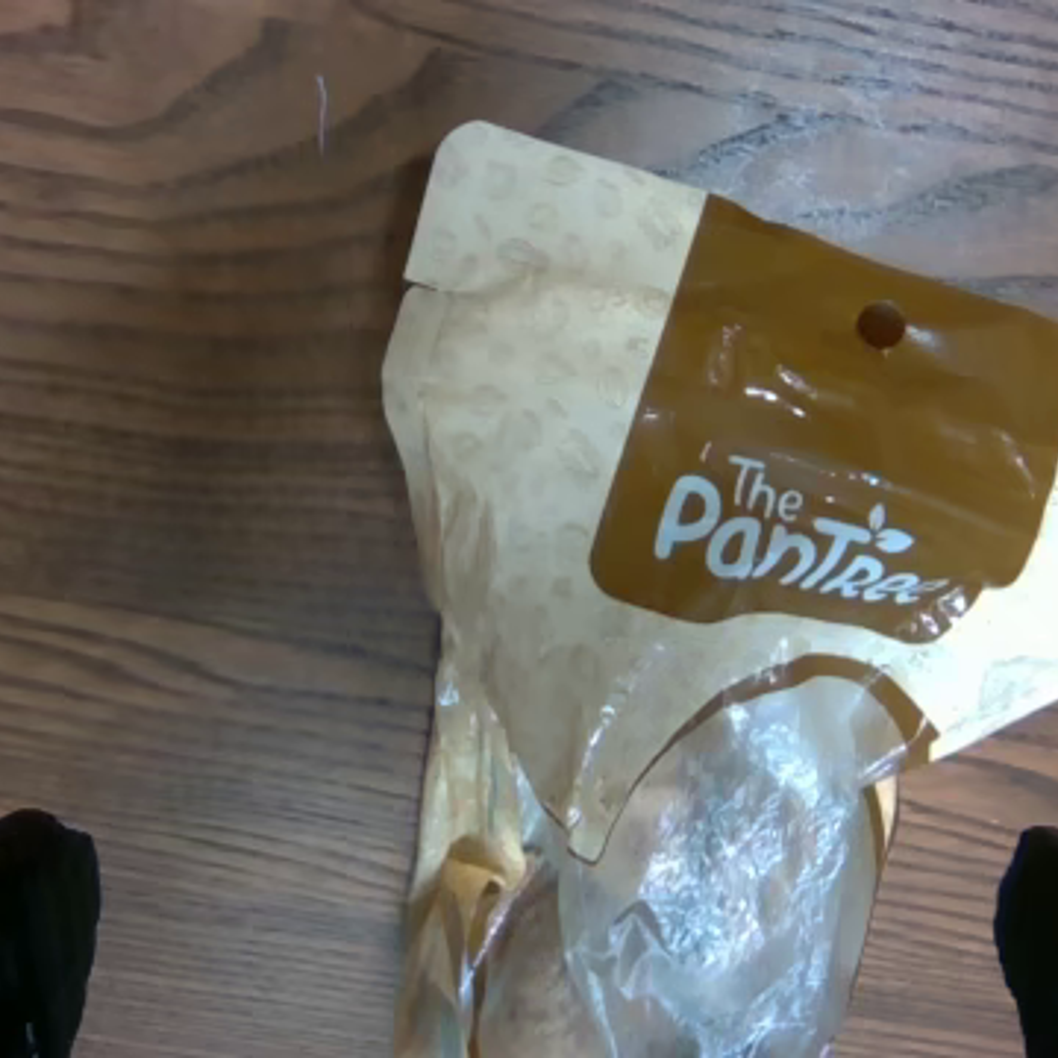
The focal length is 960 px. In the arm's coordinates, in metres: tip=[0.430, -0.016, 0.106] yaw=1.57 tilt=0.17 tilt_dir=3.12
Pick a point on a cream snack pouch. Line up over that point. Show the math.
Cream snack pouch: at (824, 504)
Going straight down, the gripper lands at: (531, 630)
Gap right in the image ≈ 0.045 m
Gap up in the image ≈ 0.023 m
Image right, in the arm's axes = (cos(yaw), sin(yaw)) = (cos(1.57), sin(1.57)) = (0.001, 1.000)
Image up, in the arm's axes = (-sin(yaw), cos(yaw)) = (-1.000, 0.001)
Move = gap right × image right + gap up × image up = 0.045 × (0.001, 1.000) + 0.023 × (-1.000, 0.001) = (-0.023, 0.045) m
New position = tip + move = (0.430, -0.016) + (-0.023, 0.045) = (0.407, 0.029) m
Distance to move = √((-0.023)² + 0.045²) = 0.051 m
Already lined up (within 0.02 m)? 0.051 ≥ 0.02, so no
